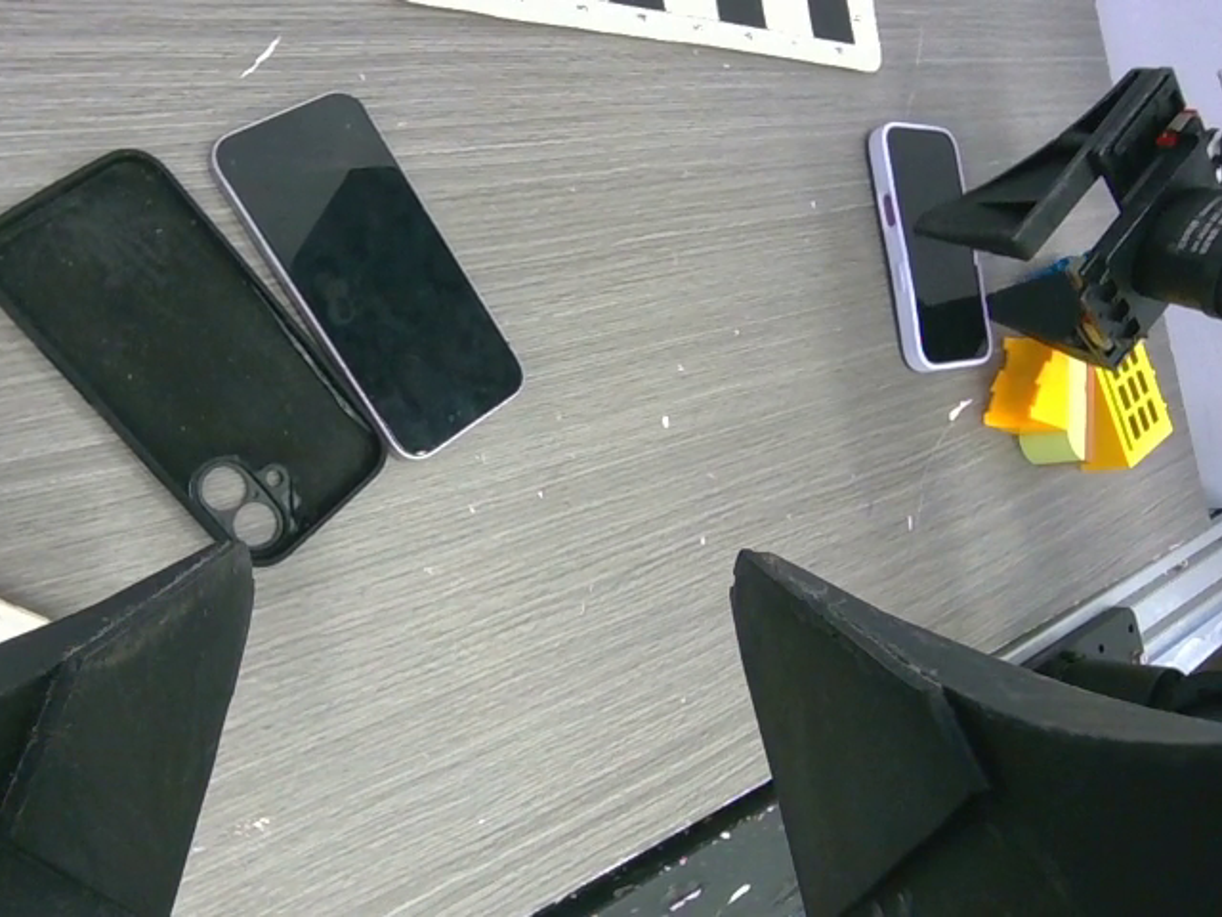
For this image, determine the depth of the black phone case. Roughly 11.6 inches.
How wide does the black phone case measure? Roughly 3.0 inches.
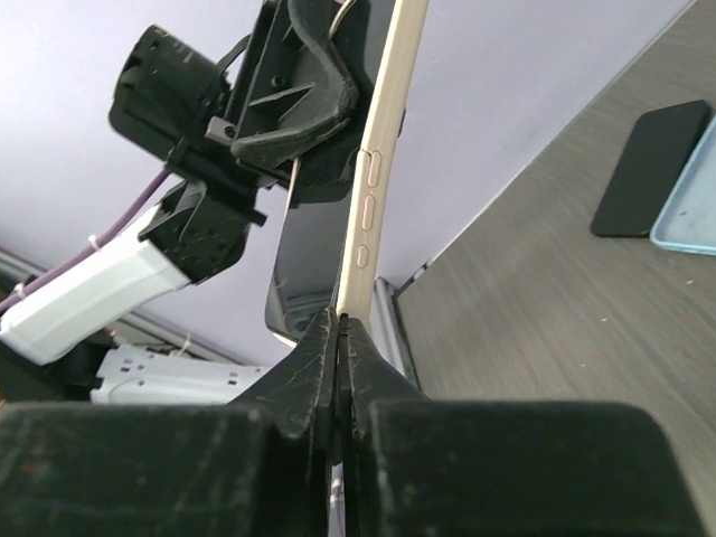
For this image, determine the depth of the cream phone case. Roughly 5.9 inches.
